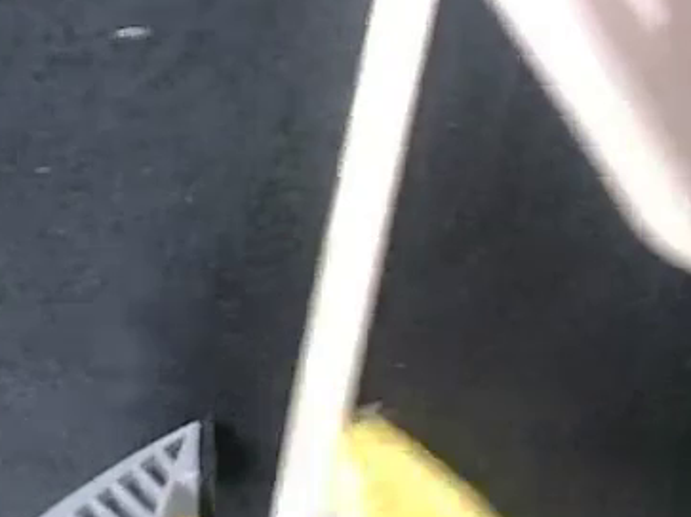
- How far does the point at column 48, row 487 lie from the point of view of this shot, in inches?
- About 4.9 in.
- Camera-to-point at column 275, row 116 range, in inches?
- 4.5 in or so.
- In this picture, how far from the camera is the point at column 621, row 230, in inches?
- The depth is 4.8 in.
